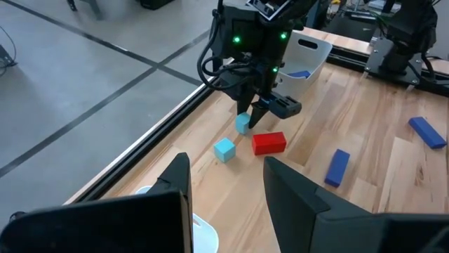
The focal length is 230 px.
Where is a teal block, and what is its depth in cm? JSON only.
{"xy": [223, 147], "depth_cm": 42.5}
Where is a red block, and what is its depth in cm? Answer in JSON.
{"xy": [269, 143], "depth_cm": 43.0}
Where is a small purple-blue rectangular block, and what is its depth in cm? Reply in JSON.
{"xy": [340, 159], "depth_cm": 42.2}
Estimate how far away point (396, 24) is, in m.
0.512
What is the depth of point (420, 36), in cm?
50.2
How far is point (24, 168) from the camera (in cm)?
147.4
